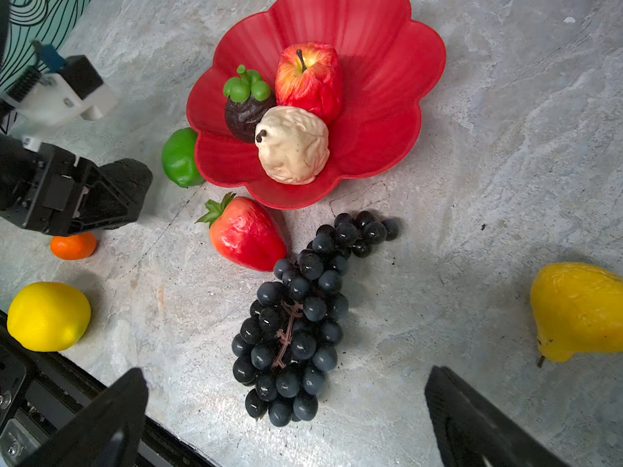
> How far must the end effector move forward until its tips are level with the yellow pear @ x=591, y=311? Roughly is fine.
6 centimetres forward.
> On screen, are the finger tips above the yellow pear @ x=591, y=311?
No.
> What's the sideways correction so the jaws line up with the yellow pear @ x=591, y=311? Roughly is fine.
It comes to 17 centimetres to the right.
